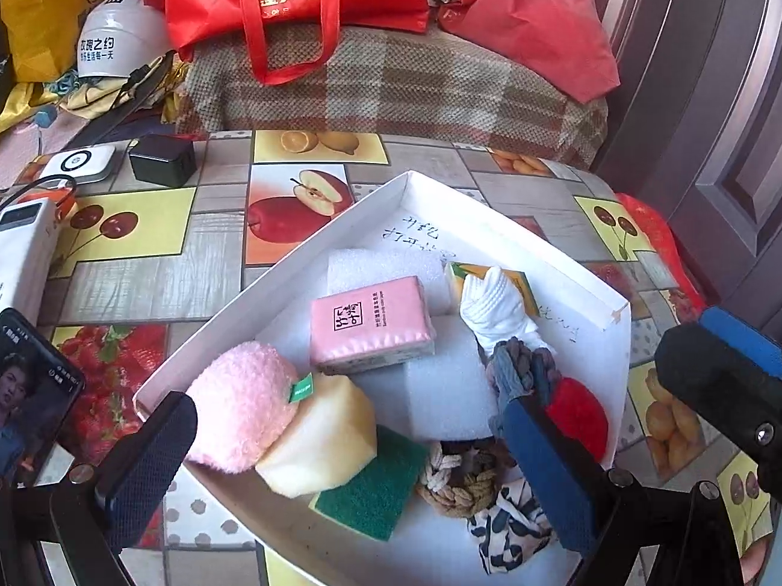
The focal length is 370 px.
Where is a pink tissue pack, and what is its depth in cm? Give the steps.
Pixel: (369, 322)
Opposite edges: (310, 341), (428, 313)
Apparent size = √((428 − 310)² + (341 − 313)²) = 121 px
Real size ≈ 6.9 cm
Distance = focal length × real size / apparent size = 370 × 6.9 / 121 = 21.1 cm
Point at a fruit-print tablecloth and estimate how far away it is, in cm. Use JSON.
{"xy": [132, 289], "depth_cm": 24.9}
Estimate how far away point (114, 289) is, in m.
0.25
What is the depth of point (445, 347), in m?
0.22
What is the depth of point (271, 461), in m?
0.15
